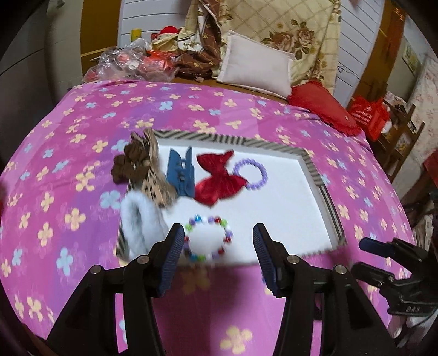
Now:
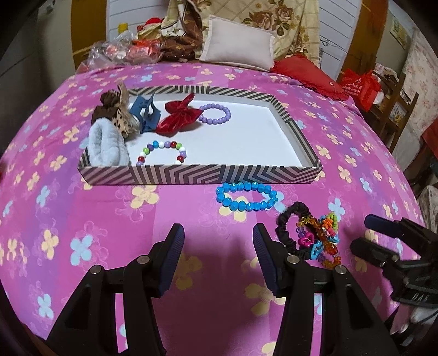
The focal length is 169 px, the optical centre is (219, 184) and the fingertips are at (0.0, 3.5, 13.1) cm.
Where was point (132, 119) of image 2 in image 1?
[168, 186]
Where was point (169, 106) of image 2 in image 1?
[205, 163]
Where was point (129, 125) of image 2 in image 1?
[167, 195]
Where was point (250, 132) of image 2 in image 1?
[286, 198]
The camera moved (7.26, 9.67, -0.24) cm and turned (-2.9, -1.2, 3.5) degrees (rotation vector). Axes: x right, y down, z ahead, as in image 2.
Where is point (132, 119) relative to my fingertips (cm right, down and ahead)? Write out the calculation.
Same point in image 1: (168, 186)
Lens distortion: too large to triangulate
Depth: about 22.2 cm
Right of the camera: about -13.5 cm
Down from the camera: about -10.0 cm
From the fingertips = (right, down, depth) - fingertips = (-13.5, -10.0, 22.2) - (0.0, 3.5, 13.1) = (-13.5, -13.5, 9.1) cm
Between the fingers? no
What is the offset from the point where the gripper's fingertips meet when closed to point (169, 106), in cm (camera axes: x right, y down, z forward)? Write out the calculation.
Same point in image 1: (205, 163)
Lens distortion: too large to triangulate
Depth: about 28.5 cm
Right of the camera: about -9.4 cm
Down from the camera: about -14.5 cm
From the fingertips = (right, down, depth) - fingertips = (-9.4, -14.5, 28.5) - (0.0, 3.5, 13.1) = (-9.4, -18.0, 15.4) cm
Between the fingers? no
